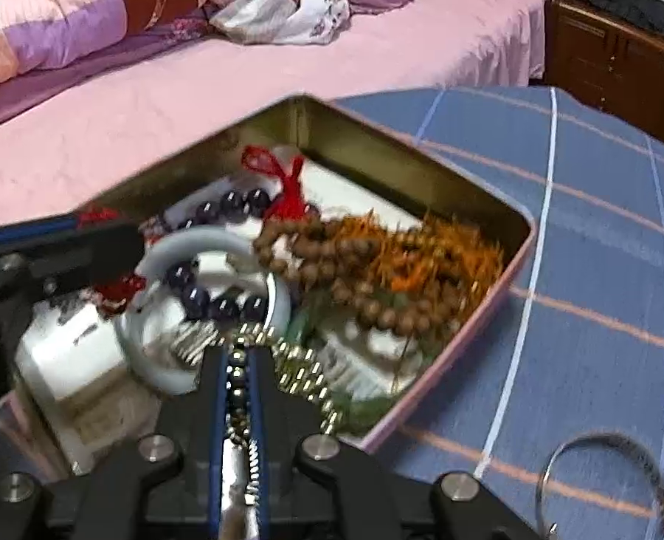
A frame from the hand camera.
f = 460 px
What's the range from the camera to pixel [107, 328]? 18.2 centimeters
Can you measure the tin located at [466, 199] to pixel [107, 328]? 17.5 centimeters
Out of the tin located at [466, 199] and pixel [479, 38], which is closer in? the tin located at [466, 199]
